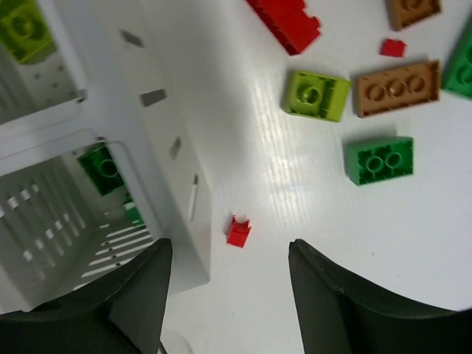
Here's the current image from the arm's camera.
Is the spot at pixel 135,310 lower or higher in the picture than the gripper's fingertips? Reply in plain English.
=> In the picture, the spot at pixel 135,310 appears lower than the gripper's fingertips.
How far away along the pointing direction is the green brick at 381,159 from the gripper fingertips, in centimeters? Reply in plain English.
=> The approach-axis offset between the TCP and the green brick at 381,159 is 10.9cm.
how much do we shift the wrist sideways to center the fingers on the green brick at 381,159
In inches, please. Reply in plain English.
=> The left-right offset of the green brick at 381,159 with respect to the end effector is 4.8in to the right.
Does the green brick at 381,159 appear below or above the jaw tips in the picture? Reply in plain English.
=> In the picture, the green brick at 381,159 is above the jaw tips.
